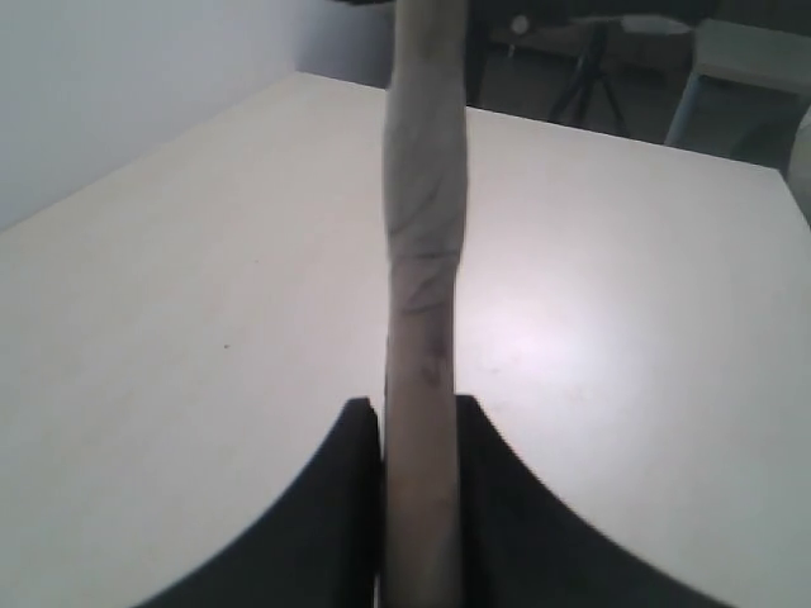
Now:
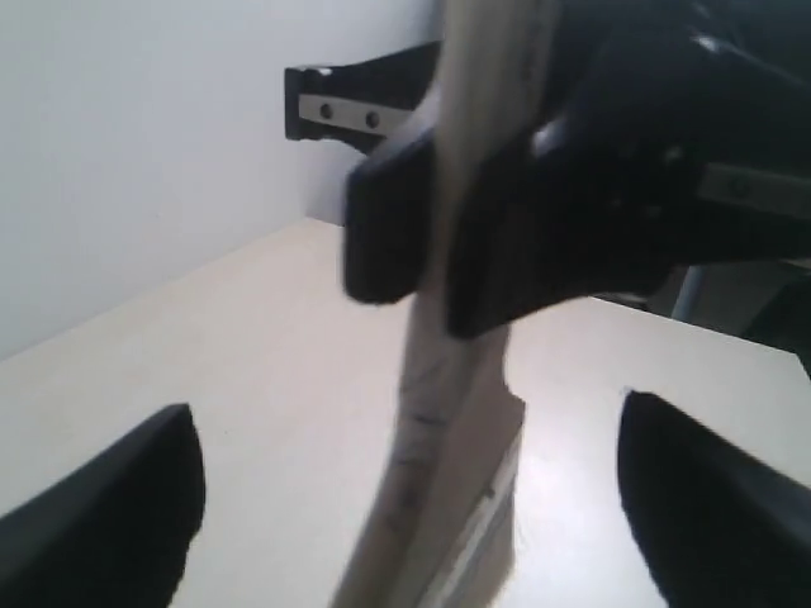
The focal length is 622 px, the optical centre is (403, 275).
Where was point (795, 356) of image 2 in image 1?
[779, 175]
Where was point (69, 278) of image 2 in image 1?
[85, 133]
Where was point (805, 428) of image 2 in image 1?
[785, 234]
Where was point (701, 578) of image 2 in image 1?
on the gripper
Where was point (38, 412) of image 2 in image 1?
[85, 254]
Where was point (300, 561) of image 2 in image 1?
[342, 355]
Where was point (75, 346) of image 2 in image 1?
[102, 199]
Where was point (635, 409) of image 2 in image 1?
on the gripper
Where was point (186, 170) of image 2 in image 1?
[179, 20]
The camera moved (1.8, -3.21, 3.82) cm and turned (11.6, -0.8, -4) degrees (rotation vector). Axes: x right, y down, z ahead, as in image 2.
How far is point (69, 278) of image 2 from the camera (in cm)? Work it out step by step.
Match in image 1: (85, 133)
Lens distortion: small
Corrected for the turn = (85, 133) rotated by (-11.6, 0.8, 4) degrees = (111, 241)
Disparity in x = 111 - 69 = 42 px
Pixels from centre = 111 - 403 = -292 px
Depth = (focal length · move right - pixels from centre · move ahead) / disparity = (622 · 1.8 - (-292) · 3.82) / 42 = (1119.6 - (-1115.44)) / 42 = 2235.04 / 42 = 53.2 cm
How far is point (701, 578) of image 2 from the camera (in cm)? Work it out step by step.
Match in image 1: it moves with the camera, so can't triangulate
Depth by eye ≈ 9.1 cm
